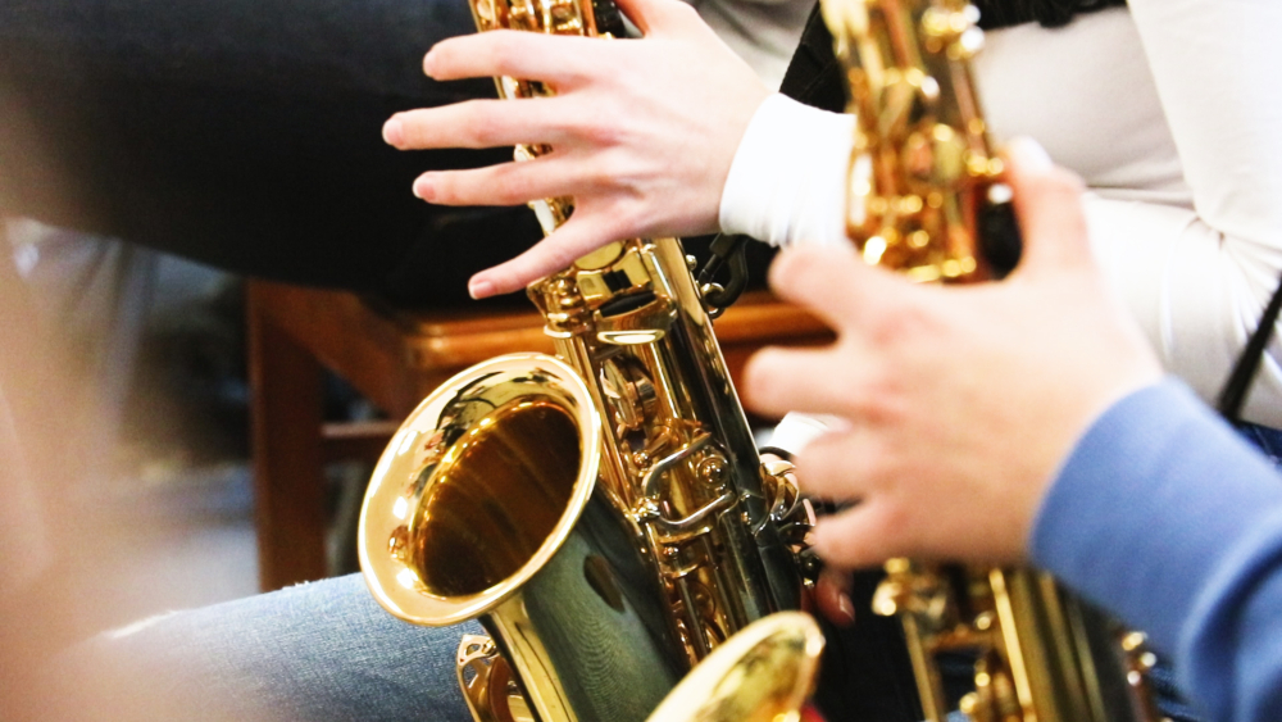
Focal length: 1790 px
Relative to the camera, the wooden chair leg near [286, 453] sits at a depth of 115 centimetres.
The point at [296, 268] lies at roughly 88 centimetres from the camera.
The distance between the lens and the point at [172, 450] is 149 centimetres.
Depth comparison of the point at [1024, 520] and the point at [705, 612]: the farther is the point at [705, 612].
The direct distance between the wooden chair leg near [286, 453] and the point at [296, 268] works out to 29 centimetres.
